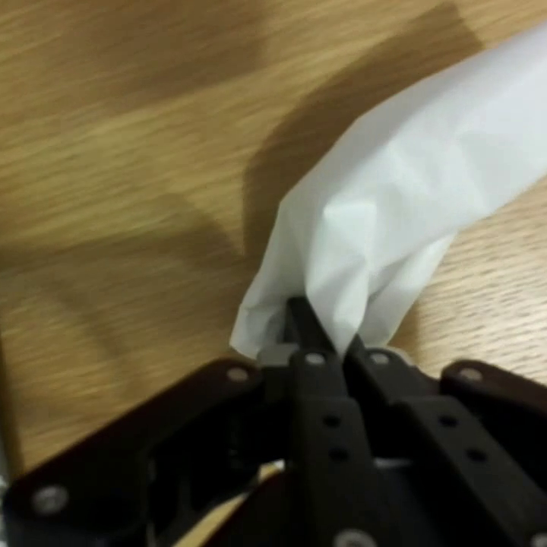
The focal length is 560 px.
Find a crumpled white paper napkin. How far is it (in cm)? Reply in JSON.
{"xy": [403, 178], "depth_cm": 13.0}
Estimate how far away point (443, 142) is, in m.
0.13
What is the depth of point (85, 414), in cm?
18.4
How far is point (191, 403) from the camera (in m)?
0.11
